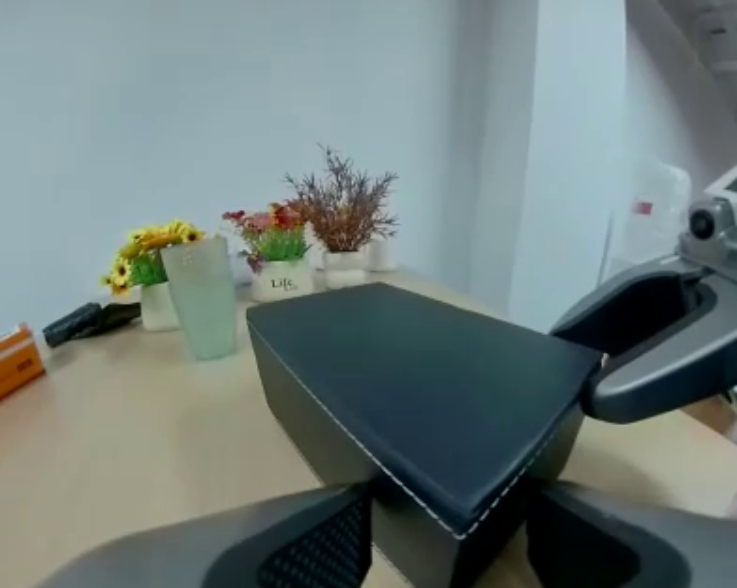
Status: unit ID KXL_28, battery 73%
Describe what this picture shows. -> Gripper fingers are around a dark box with white stitching on a light table, with potted flowers, a pale green cup and an orange box nearby.
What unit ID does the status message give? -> KXL_28
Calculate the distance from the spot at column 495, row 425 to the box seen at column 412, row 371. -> 46 millimeters
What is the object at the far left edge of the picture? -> It is a small orange box.
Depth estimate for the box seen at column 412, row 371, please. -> 116 millimeters
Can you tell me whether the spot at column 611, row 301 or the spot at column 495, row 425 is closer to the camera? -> the spot at column 495, row 425
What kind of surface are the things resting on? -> A light wooden-looking tabletop
